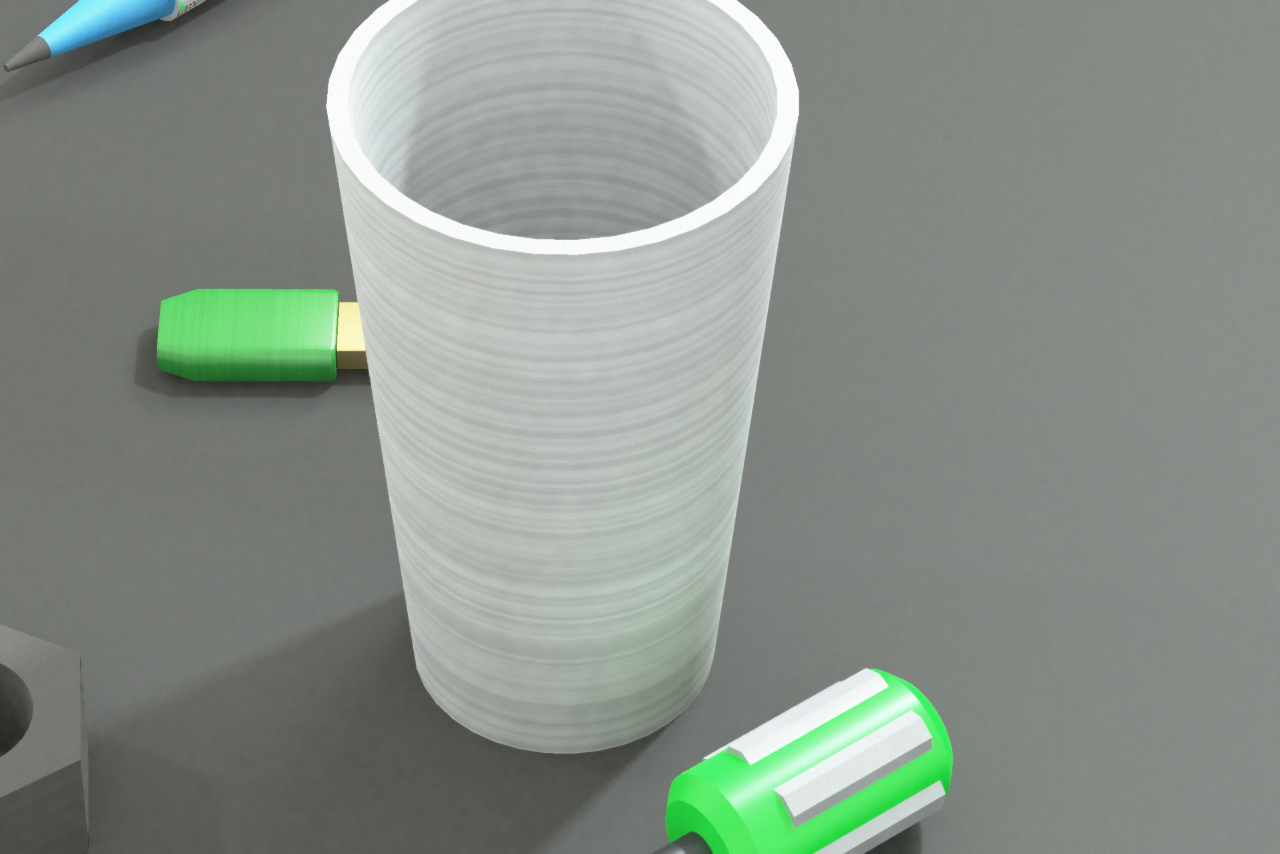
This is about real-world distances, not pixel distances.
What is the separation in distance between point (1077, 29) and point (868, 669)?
0.622 ft

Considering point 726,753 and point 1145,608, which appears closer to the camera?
point 726,753

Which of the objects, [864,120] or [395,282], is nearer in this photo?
[395,282]

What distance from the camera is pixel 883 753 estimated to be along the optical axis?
0.802 m

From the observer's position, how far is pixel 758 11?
0.966 m

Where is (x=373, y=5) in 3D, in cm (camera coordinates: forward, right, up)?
(96.6, -4.8, 7.6)

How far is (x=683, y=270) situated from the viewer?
29.85 inches

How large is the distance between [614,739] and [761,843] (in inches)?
1.85

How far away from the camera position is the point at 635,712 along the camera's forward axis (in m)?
0.830

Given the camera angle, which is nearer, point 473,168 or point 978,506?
point 473,168

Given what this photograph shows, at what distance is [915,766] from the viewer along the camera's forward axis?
2.645 ft

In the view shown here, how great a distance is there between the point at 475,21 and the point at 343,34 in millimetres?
165

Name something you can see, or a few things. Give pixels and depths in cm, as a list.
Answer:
- USB stick (259, 335): 89.1 cm

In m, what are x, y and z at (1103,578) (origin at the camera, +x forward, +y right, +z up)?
(0.862, 0.074, -0.024)

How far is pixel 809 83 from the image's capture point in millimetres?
951

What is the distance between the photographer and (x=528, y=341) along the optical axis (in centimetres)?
76.3

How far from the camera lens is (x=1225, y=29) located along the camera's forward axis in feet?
3.160

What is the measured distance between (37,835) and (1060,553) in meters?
0.173
